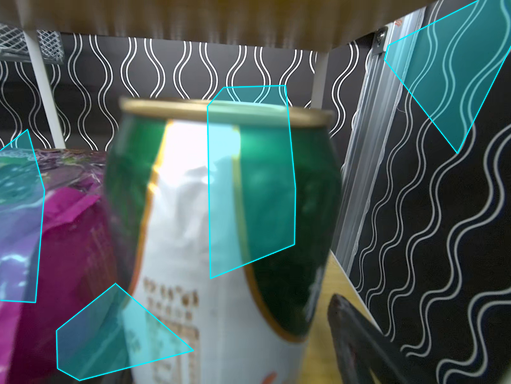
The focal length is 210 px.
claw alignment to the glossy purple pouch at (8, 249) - Left 3 inches, then up 2 inches
